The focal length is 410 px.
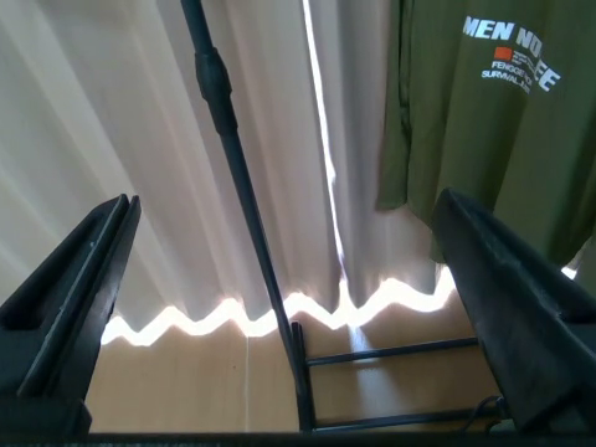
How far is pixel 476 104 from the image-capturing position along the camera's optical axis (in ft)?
1.653

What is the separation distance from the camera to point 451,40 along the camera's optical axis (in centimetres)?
48.1

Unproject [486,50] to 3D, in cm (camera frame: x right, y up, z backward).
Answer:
(20.2, 18.9, -46.0)

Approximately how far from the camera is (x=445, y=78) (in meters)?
0.515

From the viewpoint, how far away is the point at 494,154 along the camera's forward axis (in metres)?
0.537

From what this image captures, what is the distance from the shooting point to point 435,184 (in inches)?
25.22

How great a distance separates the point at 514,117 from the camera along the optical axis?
0.495 m

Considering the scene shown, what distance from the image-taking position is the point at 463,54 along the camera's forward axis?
47.5 centimetres

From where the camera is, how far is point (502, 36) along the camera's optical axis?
44.3cm

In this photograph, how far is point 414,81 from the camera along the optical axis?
547mm
